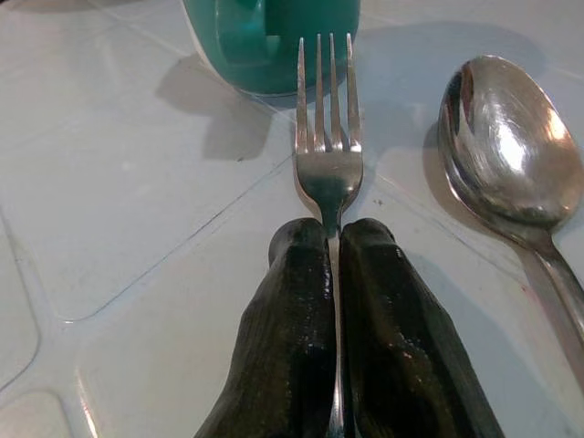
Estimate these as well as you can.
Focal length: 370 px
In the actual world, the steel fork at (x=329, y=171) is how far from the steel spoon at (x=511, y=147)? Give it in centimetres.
5.7cm
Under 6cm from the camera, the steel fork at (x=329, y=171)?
No
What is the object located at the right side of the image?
The object at the right side of the image is a spoon.
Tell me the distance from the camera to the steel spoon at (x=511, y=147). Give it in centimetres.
10.9cm
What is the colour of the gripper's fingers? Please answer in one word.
Black
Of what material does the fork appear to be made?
The fork appears to be made of metal.
